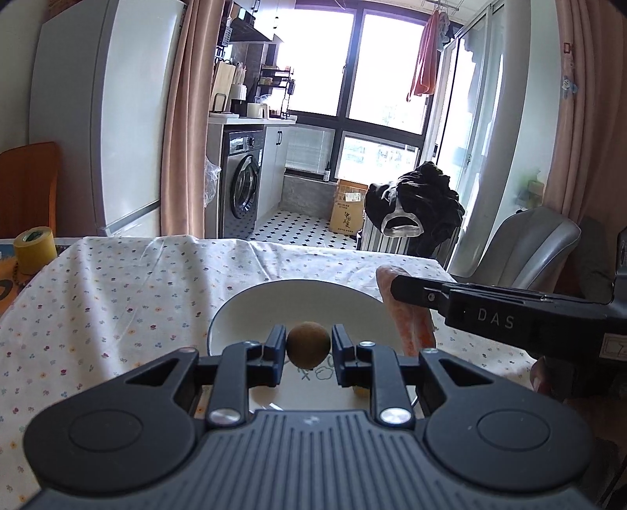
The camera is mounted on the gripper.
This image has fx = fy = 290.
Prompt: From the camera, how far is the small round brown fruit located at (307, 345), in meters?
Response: 0.13 meters.

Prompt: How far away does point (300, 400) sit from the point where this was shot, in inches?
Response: 9 inches.

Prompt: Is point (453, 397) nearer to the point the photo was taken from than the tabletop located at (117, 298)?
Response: Yes.

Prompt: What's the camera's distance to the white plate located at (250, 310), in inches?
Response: 12 inches.

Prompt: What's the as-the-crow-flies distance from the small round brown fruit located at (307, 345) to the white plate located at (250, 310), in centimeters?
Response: 18 centimeters.

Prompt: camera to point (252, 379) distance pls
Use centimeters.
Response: 9 centimeters.

